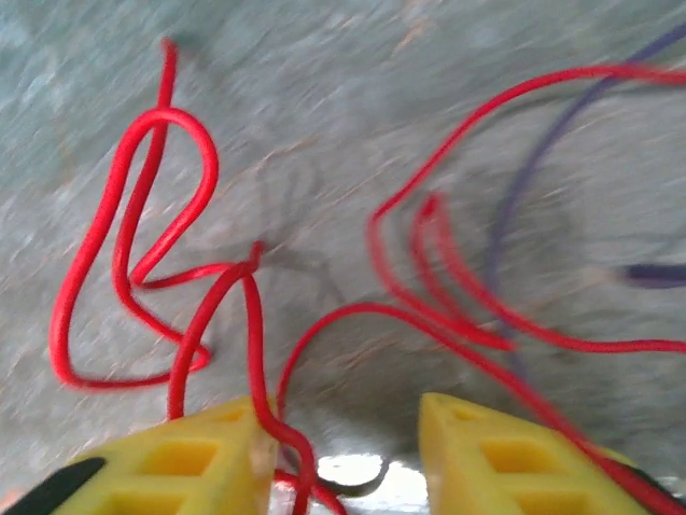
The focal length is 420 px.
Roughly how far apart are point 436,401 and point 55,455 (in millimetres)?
129

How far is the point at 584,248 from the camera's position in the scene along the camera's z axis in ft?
0.264

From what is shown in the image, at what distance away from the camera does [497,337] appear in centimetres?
8.7

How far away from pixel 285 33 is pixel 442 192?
5.3 cm

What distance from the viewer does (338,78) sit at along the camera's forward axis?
9.5 centimetres

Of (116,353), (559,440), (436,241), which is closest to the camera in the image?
(559,440)

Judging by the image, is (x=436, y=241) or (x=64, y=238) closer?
(x=436, y=241)

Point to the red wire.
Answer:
[254,323]

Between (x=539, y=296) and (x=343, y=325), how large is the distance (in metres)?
0.043

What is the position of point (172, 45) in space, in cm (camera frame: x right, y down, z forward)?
(-4.4, -5.5, 10.9)

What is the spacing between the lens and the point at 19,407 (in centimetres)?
14.1

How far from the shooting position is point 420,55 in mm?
88

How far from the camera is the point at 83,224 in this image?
0.125 meters

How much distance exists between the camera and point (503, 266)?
0.086 m

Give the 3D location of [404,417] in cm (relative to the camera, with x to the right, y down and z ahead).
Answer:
(1.4, 3.6, 9.6)

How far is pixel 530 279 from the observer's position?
3.32 inches

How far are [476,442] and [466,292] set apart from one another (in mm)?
31

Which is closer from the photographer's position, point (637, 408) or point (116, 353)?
point (637, 408)
